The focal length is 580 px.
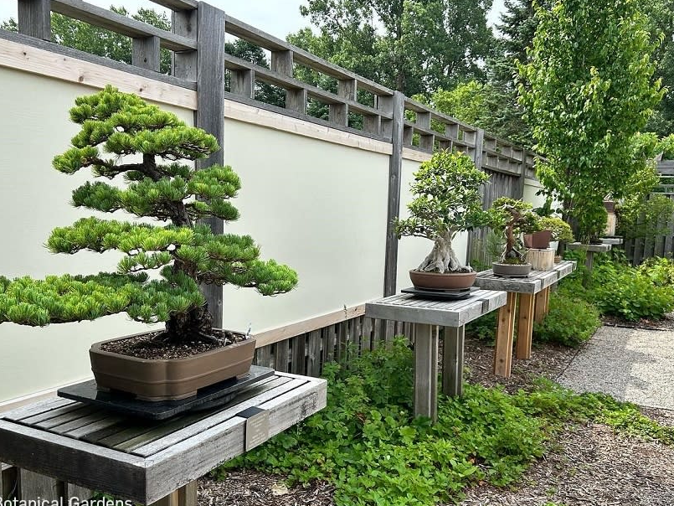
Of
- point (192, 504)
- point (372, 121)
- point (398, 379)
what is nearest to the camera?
point (192, 504)

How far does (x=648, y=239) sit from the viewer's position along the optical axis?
1186 centimetres

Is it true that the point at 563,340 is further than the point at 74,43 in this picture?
No

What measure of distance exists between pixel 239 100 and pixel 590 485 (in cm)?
263

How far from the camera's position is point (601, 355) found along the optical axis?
5641 millimetres

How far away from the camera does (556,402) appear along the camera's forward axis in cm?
395

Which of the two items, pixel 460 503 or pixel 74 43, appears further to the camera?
pixel 74 43

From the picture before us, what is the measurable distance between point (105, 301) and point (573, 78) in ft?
23.1

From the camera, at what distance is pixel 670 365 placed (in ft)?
17.4

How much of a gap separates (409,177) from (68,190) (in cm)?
334

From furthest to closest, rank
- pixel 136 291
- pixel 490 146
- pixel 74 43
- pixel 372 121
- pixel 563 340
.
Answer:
pixel 74 43 > pixel 490 146 > pixel 563 340 > pixel 372 121 > pixel 136 291

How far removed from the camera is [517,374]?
16.1 ft

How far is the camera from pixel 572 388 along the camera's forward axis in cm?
454

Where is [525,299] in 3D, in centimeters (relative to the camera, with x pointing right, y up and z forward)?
(173, -43, 537)

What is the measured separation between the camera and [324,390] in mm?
1822

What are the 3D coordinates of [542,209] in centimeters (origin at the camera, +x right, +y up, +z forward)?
(289, 62, 817)

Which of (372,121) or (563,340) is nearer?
(372,121)

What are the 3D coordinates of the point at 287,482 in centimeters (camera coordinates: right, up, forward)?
(-24, -109, 278)

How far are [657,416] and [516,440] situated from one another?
1.37m

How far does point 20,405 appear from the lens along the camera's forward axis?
203 cm

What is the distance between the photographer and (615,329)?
6.91 metres

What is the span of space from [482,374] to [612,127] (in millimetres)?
3838

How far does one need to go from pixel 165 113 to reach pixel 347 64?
2361 centimetres
